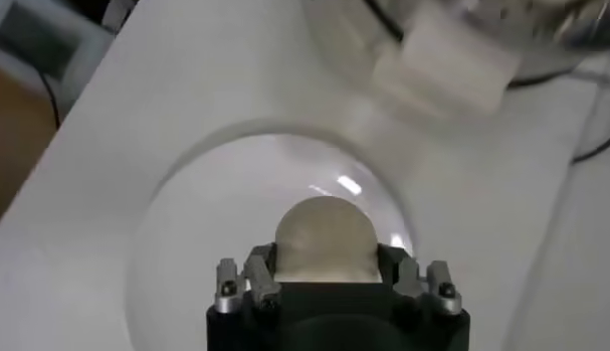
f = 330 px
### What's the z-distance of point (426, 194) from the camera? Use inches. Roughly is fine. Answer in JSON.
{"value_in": 17}

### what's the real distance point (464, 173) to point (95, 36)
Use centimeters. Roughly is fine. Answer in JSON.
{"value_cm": 89}

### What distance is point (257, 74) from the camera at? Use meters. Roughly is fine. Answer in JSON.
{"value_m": 0.39}

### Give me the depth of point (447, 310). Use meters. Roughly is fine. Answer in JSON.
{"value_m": 0.14}

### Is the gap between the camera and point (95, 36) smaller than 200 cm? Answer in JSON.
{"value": true}

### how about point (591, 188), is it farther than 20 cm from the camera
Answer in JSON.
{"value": true}

